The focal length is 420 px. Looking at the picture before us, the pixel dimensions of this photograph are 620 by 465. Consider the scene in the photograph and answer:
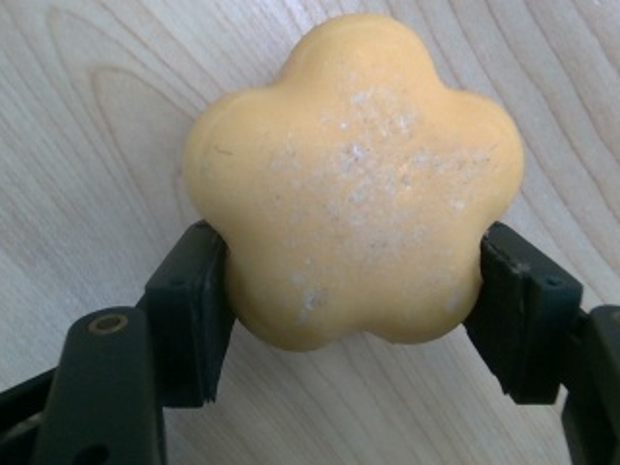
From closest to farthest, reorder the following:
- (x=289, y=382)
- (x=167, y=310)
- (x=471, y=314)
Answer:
(x=167, y=310), (x=471, y=314), (x=289, y=382)

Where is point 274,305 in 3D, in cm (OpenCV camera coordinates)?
(-0.6, 1.3, 7.6)

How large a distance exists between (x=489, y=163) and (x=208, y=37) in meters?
0.074

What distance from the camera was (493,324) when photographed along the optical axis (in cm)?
8.0

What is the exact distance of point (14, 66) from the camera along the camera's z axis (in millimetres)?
101

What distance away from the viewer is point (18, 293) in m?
0.109

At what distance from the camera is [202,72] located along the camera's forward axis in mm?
105

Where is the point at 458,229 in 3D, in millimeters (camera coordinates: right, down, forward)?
(27, -1, 75)

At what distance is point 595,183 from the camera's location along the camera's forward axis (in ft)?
0.399

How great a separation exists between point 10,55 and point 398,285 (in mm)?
103

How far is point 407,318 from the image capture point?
0.254 feet

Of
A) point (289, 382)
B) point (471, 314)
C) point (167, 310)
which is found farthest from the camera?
point (289, 382)

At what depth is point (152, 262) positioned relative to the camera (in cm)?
11.2

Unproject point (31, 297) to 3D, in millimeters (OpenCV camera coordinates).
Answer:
(-71, 17, 110)

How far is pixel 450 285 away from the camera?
77mm

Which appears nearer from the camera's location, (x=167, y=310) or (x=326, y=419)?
(x=167, y=310)

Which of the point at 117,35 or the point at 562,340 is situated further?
the point at 117,35

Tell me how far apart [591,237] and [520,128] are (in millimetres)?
41

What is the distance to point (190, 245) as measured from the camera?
3.17 inches

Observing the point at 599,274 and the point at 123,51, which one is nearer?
the point at 123,51

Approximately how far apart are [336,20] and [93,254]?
0.083 m

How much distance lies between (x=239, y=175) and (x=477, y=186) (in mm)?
42

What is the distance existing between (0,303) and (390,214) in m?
0.102
